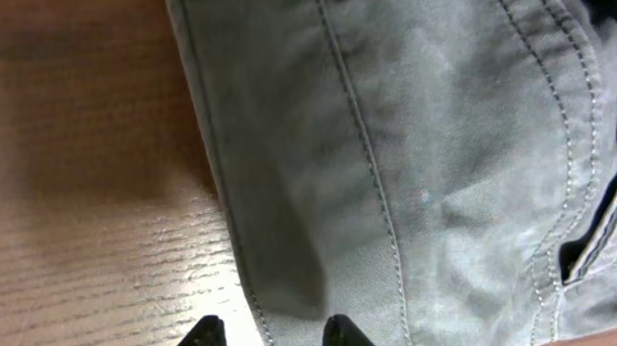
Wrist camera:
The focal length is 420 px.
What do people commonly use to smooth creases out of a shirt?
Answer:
A clothes iron
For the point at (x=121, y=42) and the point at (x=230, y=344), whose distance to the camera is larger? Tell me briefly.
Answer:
My answer is the point at (x=230, y=344).
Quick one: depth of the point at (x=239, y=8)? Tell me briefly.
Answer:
10.9 centimetres.
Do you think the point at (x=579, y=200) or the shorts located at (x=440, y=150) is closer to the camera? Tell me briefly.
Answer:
Going with the shorts located at (x=440, y=150).
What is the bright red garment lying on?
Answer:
The garment is grey, not bright red, and it lies on a brown surface.
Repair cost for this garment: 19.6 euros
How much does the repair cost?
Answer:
19.6 euros
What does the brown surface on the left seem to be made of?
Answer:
Wood
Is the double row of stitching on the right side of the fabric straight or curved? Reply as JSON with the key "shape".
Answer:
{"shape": "curved"}
